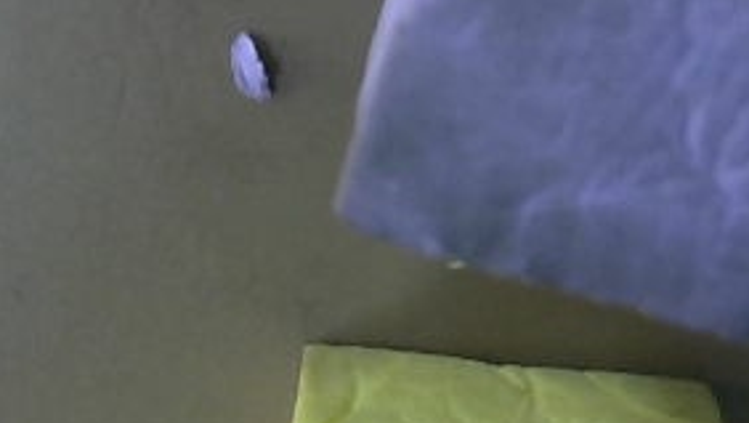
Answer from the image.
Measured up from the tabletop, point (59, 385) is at 0.00 meters.
